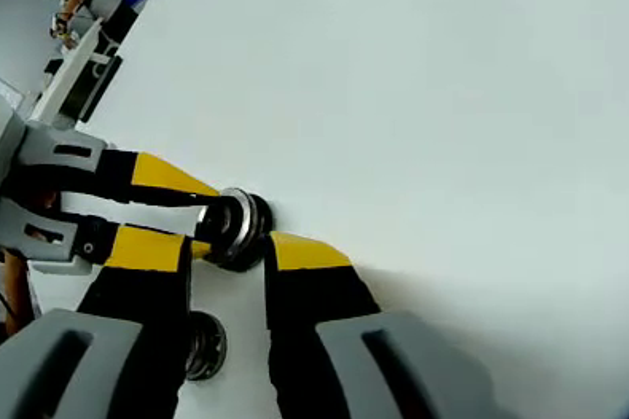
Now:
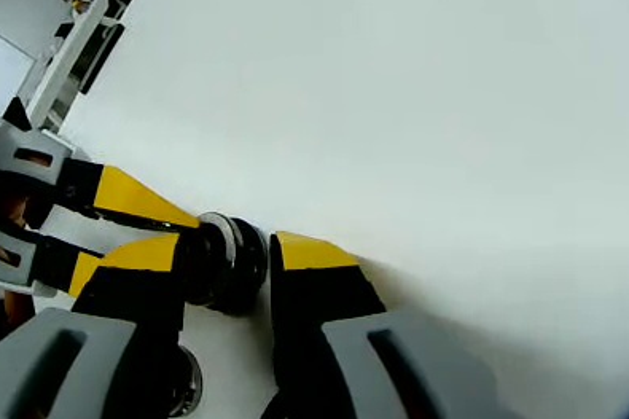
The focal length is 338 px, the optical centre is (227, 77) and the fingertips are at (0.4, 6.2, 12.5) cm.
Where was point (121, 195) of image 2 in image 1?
[156, 173]
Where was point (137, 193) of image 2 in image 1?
[170, 172]
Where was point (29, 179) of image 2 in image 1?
[69, 169]
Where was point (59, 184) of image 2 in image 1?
[99, 170]
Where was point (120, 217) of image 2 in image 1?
[154, 194]
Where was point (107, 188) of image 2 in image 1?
[143, 169]
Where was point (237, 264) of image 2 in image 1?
[254, 231]
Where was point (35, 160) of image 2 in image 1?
[74, 153]
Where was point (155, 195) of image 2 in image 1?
[184, 173]
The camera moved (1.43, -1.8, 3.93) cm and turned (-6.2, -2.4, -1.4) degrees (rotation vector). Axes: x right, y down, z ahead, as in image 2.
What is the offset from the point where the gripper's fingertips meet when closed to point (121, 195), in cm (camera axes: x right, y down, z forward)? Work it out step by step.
In image 1: (156, 173)
Lens distortion: noticeable, but triangulation still works here
Without the rotation = (156, 173) rotated by (6.2, 2.4, 1.4) degrees = (170, 132)
Shift in y = 132 - 195 = -63 px
Pixels from centre = 132 - 77 = 55 px
Depth = (focal length × move down - pixels from centre × move ahead) / shift = (338 × (-1.8) - 55 × 3.93) / (-63) = (-608.4 - 216.15) / (-63) = -824.55 / (-63) = 13.1 cm
Right of the camera ≈ -4.4 cm
Down from the camera ≈ 5.0 cm
Offset = (right, down, depth) - fingertips = (-4.4, 5.0, 13.1) - (0.4, 6.2, 12.5) = (-4.8, -1.2, 0.6) cm
Between the fingers? maybe
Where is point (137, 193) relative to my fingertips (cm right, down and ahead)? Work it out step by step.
In image 1: (170, 172)
Lens distortion: small
Without the rotation = (170, 172) rotated by (6.2, 2.4, 1.4) degrees = (184, 132)
Shift in y = 132 - 193 = -61 px
Pixels from centre = 132 - 77 = 55 px
Depth = (focal length × move down - pixels from centre × move ahead) / shift = (338 × (-1.8) - 55 × 3.93) / (-61) = (-608.4 - 216.15) / (-61) = -824.55 / (-61) = 13.5 cm
Right of the camera ≈ -3.8 cm
Down from the camera ≈ 5.0 cm
Offset = (right, down, depth) - fingertips = (-3.8, 5.0, 13.5) - (0.4, 6.2, 12.5) = (-4.2, -1.2, 1.0) cm
Between the fingers? maybe
